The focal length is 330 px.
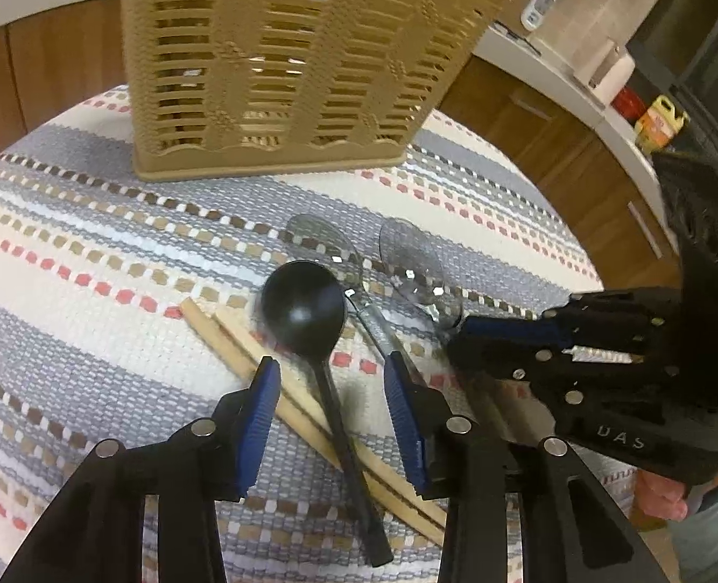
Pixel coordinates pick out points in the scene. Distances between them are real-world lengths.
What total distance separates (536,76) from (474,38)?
0.414 metres

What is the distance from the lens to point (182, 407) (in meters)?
0.113

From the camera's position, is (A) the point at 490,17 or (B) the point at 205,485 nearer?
(B) the point at 205,485

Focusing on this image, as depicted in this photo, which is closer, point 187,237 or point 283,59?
point 283,59

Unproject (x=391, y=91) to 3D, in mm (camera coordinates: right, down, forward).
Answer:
(20, -110, 159)

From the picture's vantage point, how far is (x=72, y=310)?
10.7cm

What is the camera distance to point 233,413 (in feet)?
0.277

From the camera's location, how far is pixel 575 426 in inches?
3.70

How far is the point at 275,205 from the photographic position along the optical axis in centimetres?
17.3

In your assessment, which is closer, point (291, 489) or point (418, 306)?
point (291, 489)

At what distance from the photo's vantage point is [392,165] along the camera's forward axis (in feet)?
0.730

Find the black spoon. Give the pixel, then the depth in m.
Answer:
(305, 306), 0.137 m

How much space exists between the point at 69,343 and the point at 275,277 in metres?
0.100

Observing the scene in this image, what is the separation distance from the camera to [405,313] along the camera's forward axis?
0.172 m

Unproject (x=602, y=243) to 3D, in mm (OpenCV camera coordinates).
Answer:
(588, -108, 633)

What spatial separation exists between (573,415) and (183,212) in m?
0.195

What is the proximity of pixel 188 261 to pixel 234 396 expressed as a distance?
78 millimetres

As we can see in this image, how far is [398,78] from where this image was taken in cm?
15.0
